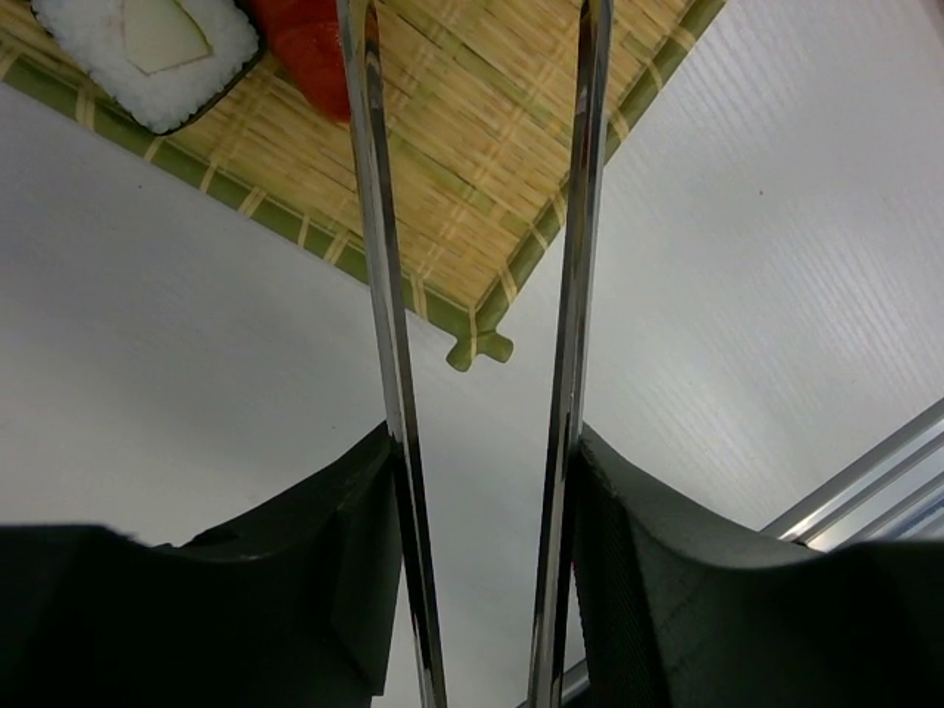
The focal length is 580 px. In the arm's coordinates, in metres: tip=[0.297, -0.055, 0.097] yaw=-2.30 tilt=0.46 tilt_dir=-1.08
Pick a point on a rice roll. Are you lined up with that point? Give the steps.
Rice roll: pixel (148, 52)
Where the gripper would land: (457, 340)
Offset right in the picture: about -0.076 m
Offset up in the picture: about 0.090 m
Picture right, in the arm's axes = (cos(yaw), sin(yaw)) = (cos(-2.30), sin(-2.30)) = (-0.666, -0.746)
Picture up, in the arm's axes = (-sin(yaw), cos(yaw)) = (0.746, -0.666)
Move = offset right * picture right + offset up * picture up = -0.076 * (-0.666, -0.746) + 0.090 * (0.746, -0.666) = (0.118, -0.003) m
Goal = tip + move = (0.297, -0.055) + (0.118, -0.003) = (0.415, -0.058) m
Length of the move = sqrt(0.118^2 + (-0.003)^2) = 0.118 m
Lined up (within 0.02 m)? 0.118 >= 0.02, so no
